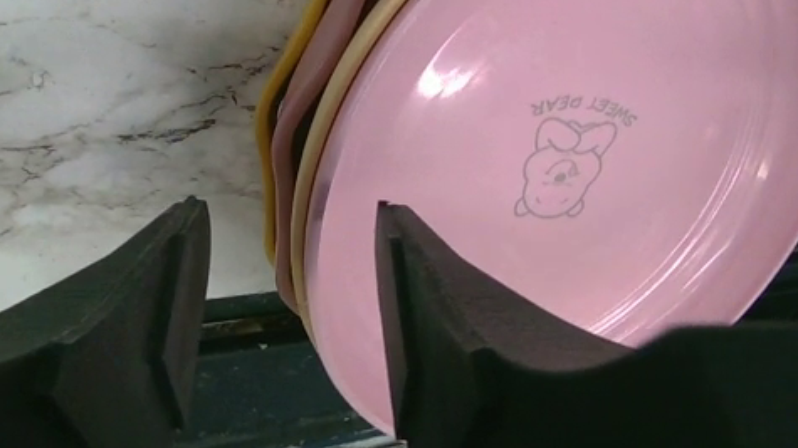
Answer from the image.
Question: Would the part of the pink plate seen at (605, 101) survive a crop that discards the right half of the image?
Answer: No

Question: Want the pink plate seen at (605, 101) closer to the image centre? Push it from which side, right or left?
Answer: Right

